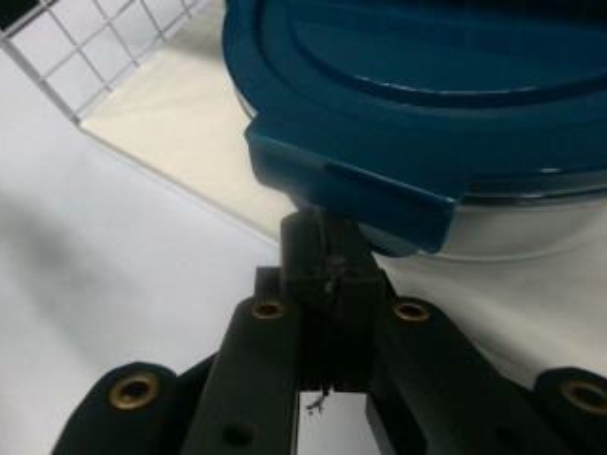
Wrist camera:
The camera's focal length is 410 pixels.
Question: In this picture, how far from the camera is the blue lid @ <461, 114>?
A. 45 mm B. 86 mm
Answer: B

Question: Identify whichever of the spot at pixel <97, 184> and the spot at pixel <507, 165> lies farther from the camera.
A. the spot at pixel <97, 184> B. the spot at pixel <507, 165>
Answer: A

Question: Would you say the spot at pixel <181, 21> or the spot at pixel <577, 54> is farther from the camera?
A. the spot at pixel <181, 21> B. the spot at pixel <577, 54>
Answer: A

